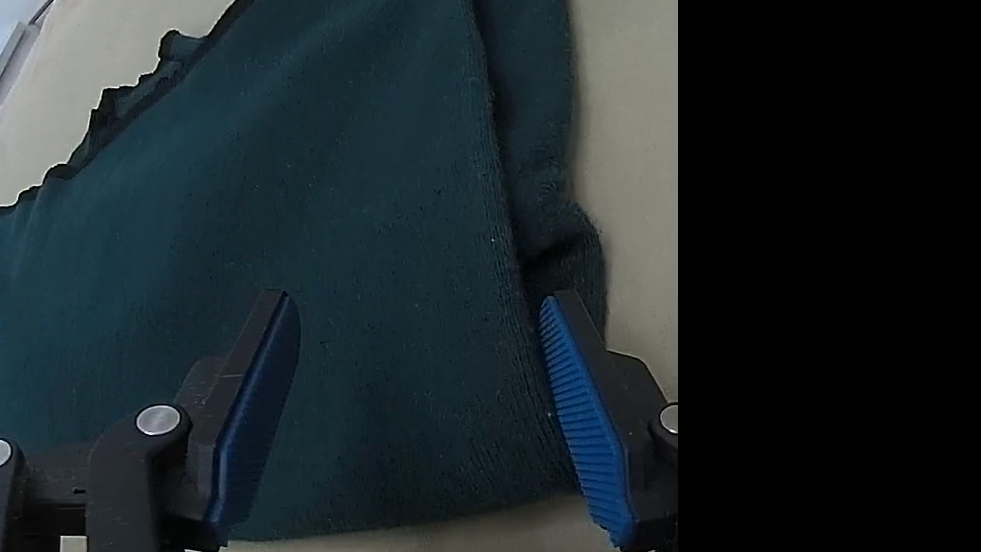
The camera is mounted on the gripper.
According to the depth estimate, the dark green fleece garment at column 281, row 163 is 21.5cm from the camera.
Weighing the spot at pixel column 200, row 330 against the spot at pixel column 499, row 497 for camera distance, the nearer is the spot at pixel column 499, row 497.
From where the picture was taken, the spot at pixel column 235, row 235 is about 22.0cm away.
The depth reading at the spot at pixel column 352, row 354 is 16.2cm.
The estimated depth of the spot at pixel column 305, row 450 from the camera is 16.2cm.
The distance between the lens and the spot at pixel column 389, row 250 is 16.6cm.
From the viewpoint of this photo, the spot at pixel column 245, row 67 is 27.0cm away.
